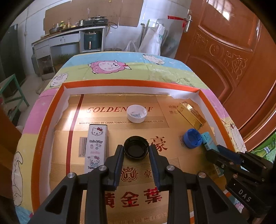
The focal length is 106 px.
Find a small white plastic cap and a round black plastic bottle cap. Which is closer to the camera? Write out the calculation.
Small white plastic cap: pixel (137, 114), depth ≈ 15.8 cm
Round black plastic bottle cap: pixel (137, 146), depth ≈ 12.6 cm
Comparison: 12.6 < 15.8
Closer: round black plastic bottle cap
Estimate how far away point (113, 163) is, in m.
0.085
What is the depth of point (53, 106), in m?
0.127
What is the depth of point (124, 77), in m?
0.248
